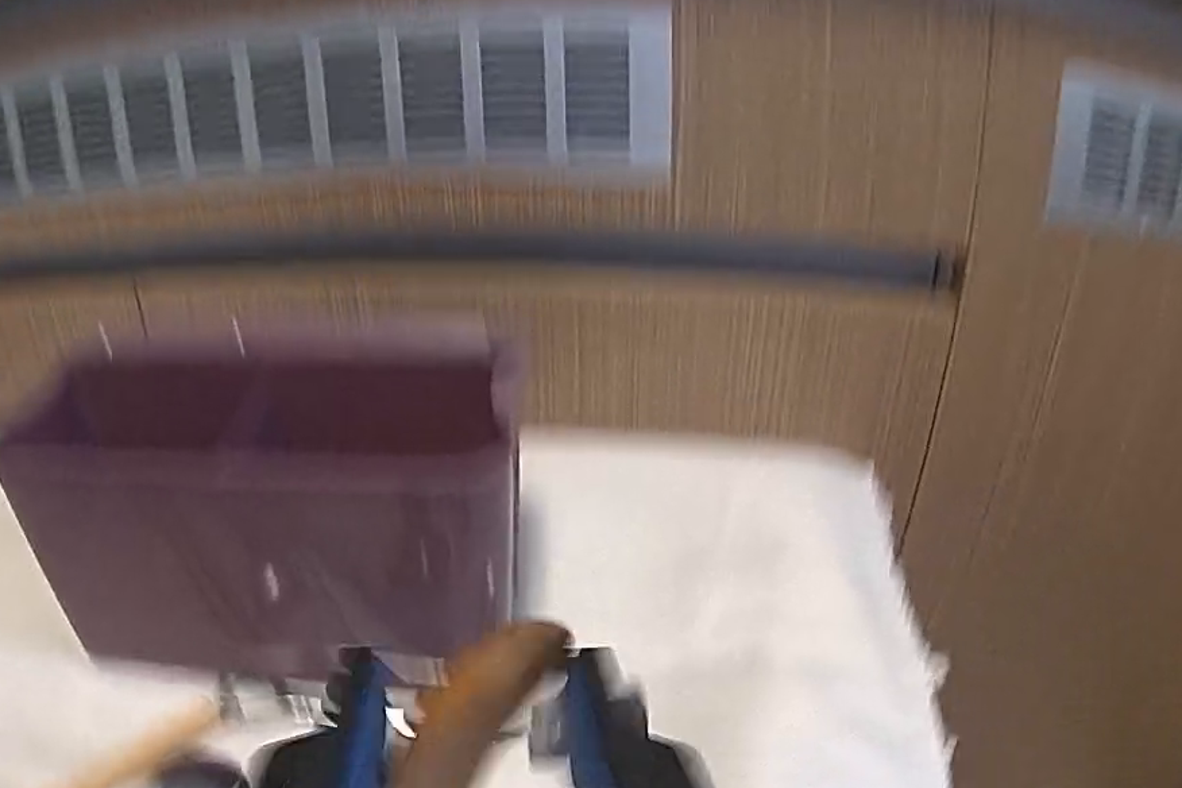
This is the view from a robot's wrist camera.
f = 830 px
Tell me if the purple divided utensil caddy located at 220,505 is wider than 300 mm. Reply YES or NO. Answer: NO
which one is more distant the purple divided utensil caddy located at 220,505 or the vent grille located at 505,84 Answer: the vent grille
